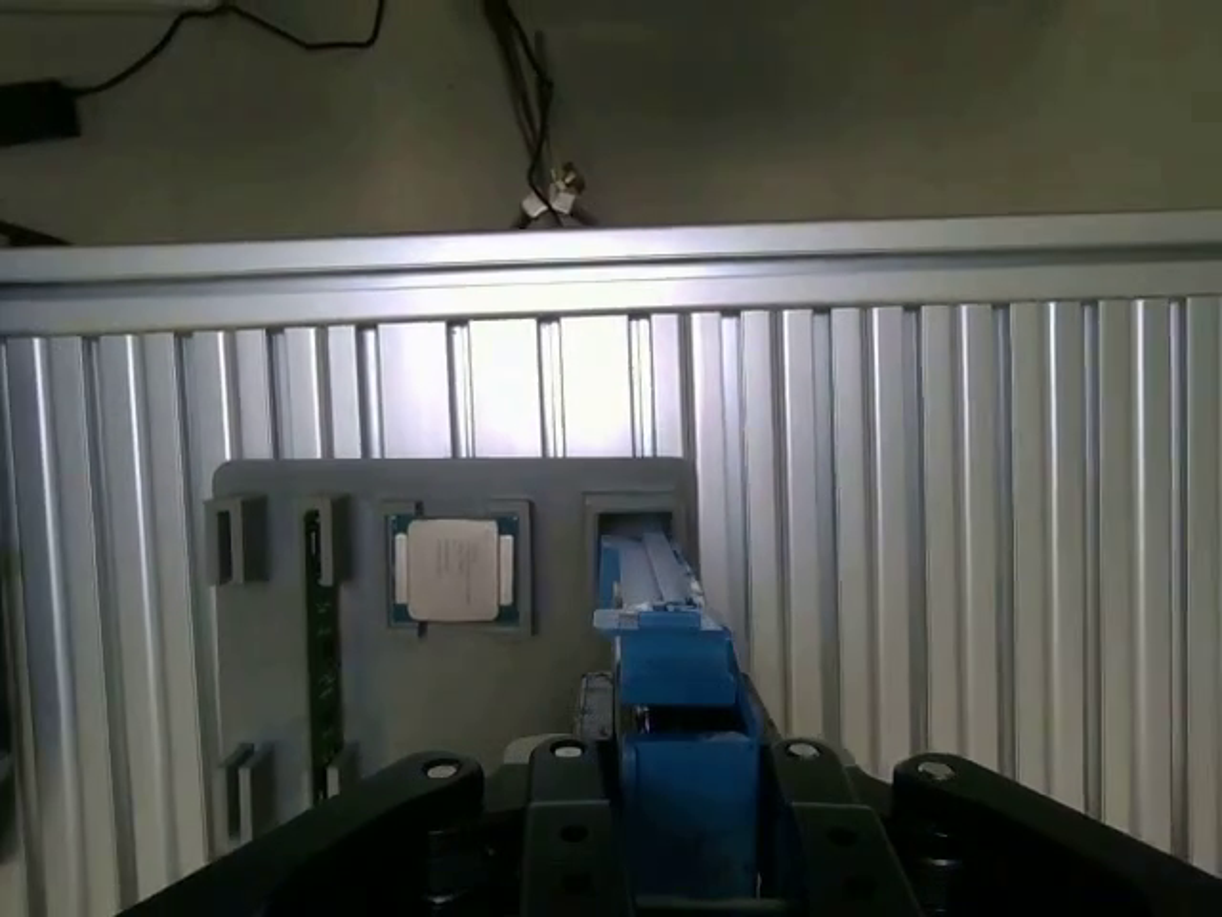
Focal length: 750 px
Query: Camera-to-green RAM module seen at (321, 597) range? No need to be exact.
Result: around 31 cm
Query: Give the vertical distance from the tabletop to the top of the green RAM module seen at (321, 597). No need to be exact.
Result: around 3 cm
